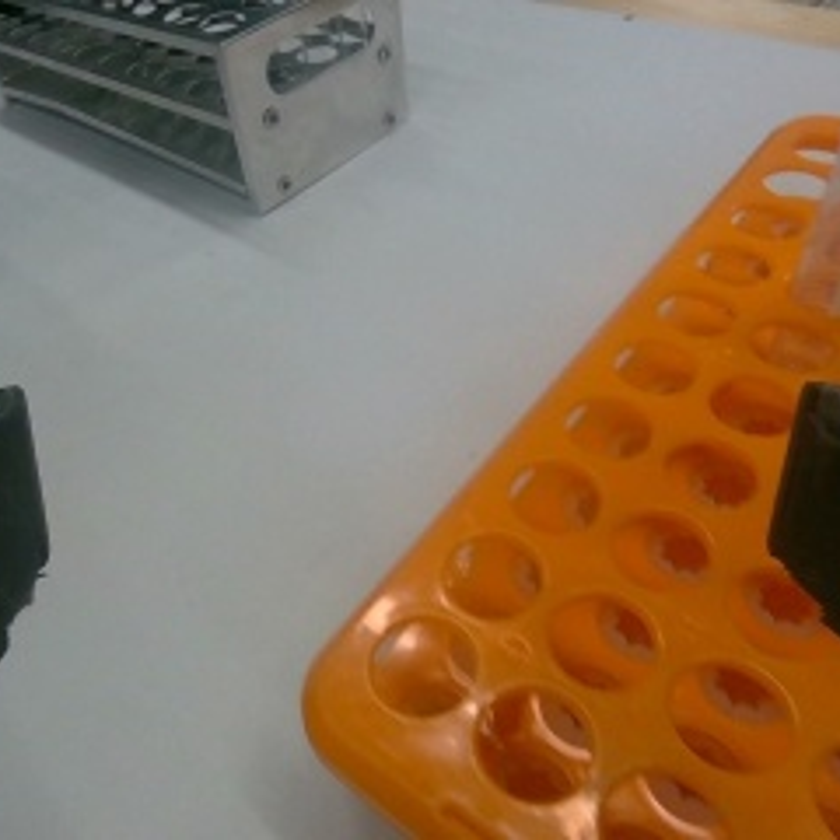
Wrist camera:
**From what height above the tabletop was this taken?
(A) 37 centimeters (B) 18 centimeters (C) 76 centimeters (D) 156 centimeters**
(B)

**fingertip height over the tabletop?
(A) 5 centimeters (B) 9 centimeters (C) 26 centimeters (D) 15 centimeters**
(B)

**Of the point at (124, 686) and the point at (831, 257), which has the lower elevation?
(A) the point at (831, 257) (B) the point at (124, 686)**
(B)

